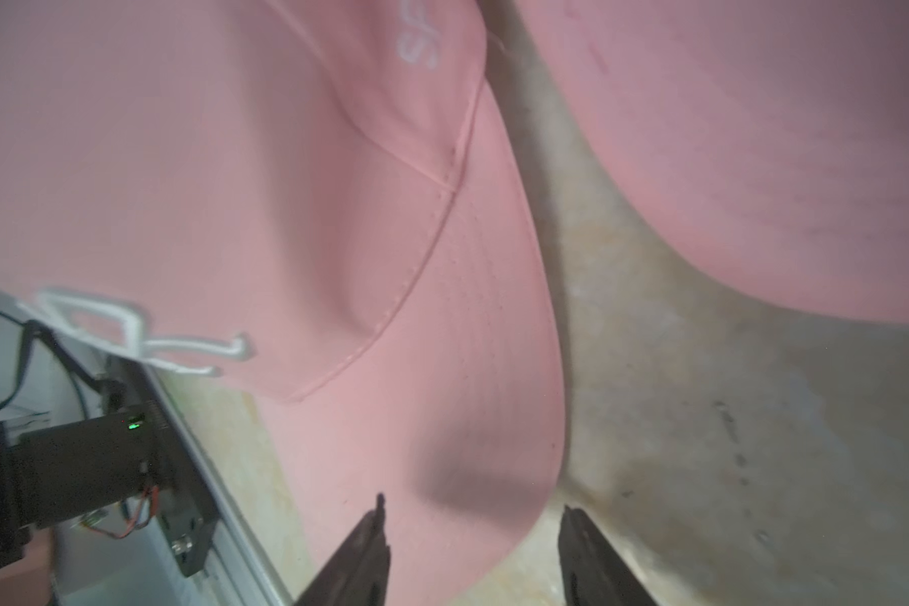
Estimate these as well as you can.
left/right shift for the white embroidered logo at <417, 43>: 1.6 centimeters to the left
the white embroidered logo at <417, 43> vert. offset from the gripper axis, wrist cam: 10.9 centimeters up
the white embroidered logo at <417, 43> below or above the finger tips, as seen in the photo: above
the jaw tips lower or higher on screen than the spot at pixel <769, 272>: lower
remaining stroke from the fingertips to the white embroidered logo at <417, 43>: 4.4 centimeters
